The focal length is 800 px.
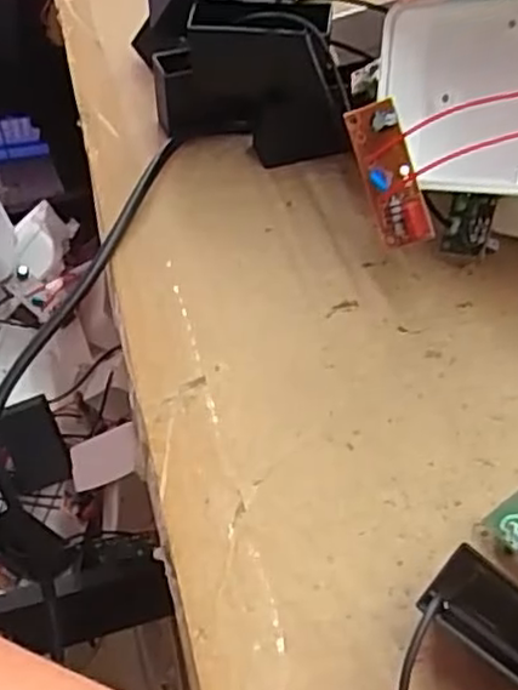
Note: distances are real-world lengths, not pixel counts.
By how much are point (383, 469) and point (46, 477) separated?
0.917 ft

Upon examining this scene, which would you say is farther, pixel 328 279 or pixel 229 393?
pixel 328 279

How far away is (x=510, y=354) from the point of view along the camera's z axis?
0.831ft

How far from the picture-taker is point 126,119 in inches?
13.39

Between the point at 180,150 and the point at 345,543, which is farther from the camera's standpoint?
the point at 180,150

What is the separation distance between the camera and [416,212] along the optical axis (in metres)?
0.252

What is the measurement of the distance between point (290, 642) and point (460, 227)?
0.493 feet

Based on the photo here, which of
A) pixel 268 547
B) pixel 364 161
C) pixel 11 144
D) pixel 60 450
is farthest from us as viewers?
pixel 11 144

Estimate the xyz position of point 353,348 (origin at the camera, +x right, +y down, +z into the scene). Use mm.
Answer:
(30, 1, 255)

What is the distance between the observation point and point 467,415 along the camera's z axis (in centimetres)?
23.7

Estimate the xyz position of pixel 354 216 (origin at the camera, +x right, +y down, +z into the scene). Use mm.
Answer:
(35, -47, 298)

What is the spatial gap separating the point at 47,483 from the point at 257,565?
277 mm

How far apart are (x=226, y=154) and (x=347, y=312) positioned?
10.0 cm

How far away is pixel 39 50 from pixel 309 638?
69.2 centimetres

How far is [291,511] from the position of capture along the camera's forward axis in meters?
0.214

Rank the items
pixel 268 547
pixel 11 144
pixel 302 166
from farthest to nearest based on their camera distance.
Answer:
1. pixel 11 144
2. pixel 302 166
3. pixel 268 547

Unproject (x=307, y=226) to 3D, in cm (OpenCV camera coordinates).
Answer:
(1.7, -4.3, 29.4)

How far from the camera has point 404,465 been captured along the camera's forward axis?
0.226 meters

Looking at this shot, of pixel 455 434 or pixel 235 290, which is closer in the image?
pixel 455 434

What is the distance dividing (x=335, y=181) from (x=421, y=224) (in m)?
0.069

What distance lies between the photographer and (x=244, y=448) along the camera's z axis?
0.229 m

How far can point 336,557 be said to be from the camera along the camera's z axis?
207mm

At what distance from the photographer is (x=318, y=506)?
0.216 m
